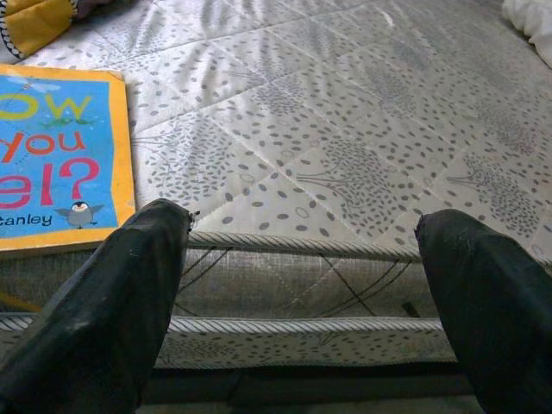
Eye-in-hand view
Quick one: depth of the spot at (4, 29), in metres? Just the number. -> 0.302
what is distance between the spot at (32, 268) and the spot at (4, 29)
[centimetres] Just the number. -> 22.5
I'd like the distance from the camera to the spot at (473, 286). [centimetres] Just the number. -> 7.4
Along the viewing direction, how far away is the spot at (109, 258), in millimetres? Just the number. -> 64
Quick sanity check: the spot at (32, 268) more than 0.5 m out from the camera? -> no
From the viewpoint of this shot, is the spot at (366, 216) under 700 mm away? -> yes
